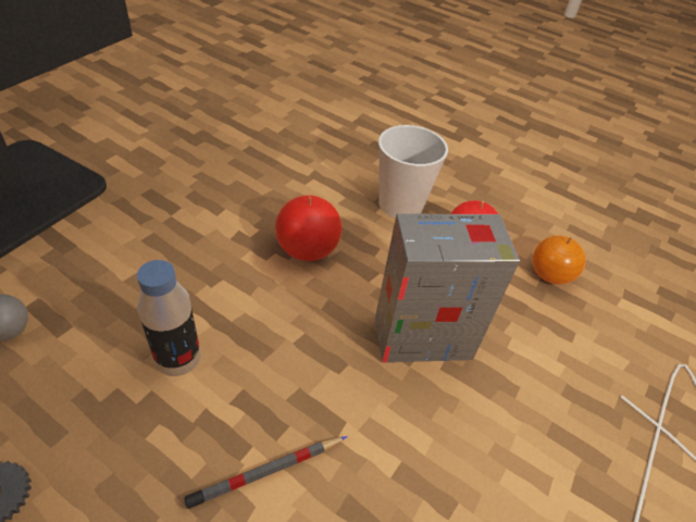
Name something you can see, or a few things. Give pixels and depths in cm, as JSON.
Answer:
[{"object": "bottle", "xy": [168, 319], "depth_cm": 45.3}, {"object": "cup", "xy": [404, 177], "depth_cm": 64.4}, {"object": "box", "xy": [442, 285], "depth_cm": 46.2}, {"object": "pencil", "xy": [259, 472], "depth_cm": 45.0}]

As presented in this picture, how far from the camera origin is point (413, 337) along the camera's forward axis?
518mm

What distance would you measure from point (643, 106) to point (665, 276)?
1.518 feet

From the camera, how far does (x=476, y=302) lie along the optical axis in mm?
485

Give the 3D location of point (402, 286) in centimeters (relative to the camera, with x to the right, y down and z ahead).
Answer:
(4.8, 2.2, 45.8)

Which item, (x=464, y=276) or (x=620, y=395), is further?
(x=620, y=395)

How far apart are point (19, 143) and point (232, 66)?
380mm

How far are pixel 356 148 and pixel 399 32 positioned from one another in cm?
44.8

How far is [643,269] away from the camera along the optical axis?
2.229 feet

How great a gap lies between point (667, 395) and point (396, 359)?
0.934 feet

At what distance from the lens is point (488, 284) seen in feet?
1.531

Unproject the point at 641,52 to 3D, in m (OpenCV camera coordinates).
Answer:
(0.642, -0.456, 1.151)

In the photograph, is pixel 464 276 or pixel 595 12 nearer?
pixel 464 276

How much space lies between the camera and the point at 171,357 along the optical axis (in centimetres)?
49.2

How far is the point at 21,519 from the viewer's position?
418mm

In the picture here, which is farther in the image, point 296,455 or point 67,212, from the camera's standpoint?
point 67,212

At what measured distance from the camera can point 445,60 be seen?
1042 millimetres

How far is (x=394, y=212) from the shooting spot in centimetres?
69.8
